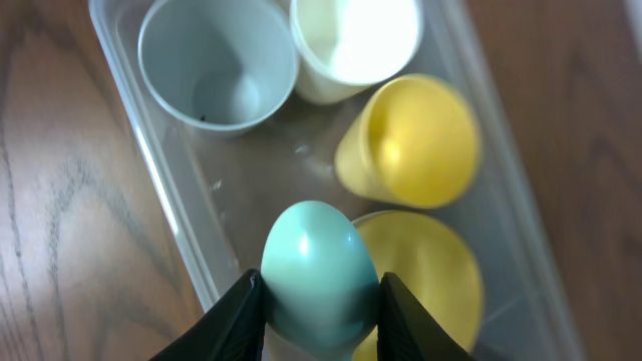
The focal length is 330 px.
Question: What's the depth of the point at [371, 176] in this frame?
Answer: 18.3 cm

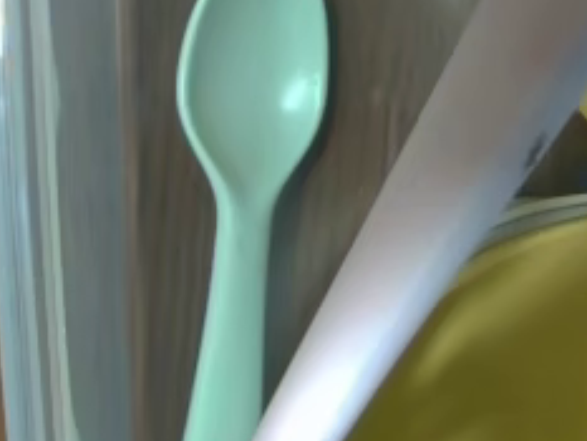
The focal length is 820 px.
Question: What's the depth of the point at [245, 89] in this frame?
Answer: 18.0 cm

